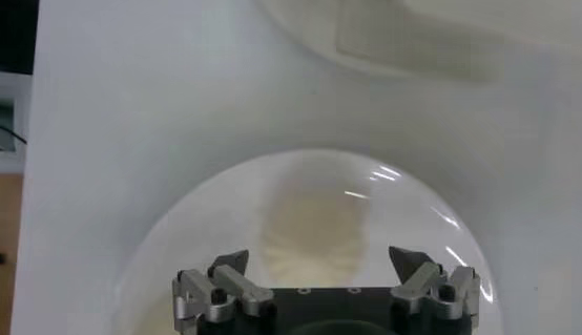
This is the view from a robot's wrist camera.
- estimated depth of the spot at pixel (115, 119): 282 millimetres.
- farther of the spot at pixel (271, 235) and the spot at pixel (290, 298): The spot at pixel (271, 235).
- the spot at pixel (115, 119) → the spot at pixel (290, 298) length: 212 millimetres.
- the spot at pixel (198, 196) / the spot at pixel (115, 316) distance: 106 millimetres.
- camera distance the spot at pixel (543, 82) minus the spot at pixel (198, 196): 42 millimetres.
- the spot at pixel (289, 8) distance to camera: 291 millimetres.
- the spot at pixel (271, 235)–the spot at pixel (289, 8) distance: 188 millimetres.
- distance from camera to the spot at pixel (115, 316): 255 millimetres.
